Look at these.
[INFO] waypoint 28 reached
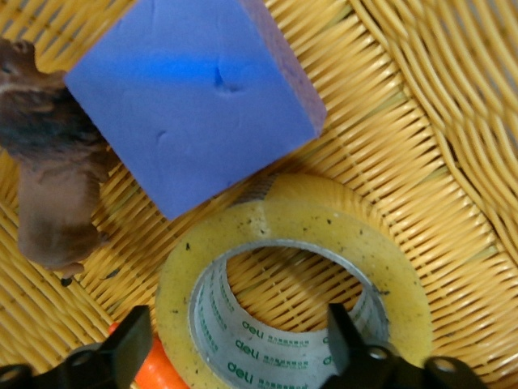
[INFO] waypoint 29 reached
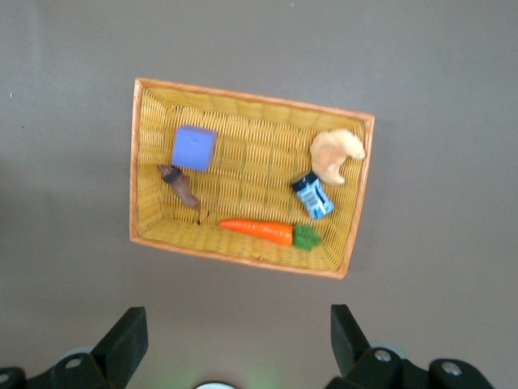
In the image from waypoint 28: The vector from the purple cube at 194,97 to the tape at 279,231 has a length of five centimetres.
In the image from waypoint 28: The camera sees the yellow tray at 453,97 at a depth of twelve centimetres.
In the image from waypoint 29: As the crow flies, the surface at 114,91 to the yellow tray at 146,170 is sixteen centimetres.
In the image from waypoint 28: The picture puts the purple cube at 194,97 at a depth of nine centimetres.
